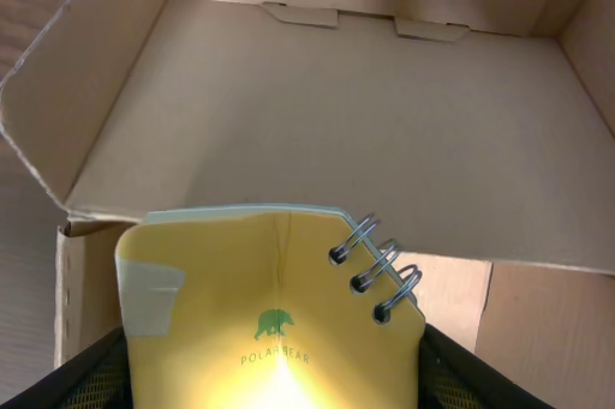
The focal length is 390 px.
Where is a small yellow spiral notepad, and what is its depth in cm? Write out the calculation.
Position in the image: (270, 324)
Edge pixels: (123, 318), (423, 318)
Size in the image = 423 − 123 = 300 px
Real size ≈ 7.0 cm
Depth = focal length × real size / size in the image = 390 × 7.0 / 300 = 9.1 cm
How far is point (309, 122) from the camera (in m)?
0.145
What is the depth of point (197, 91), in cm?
15.1
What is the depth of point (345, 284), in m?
0.094
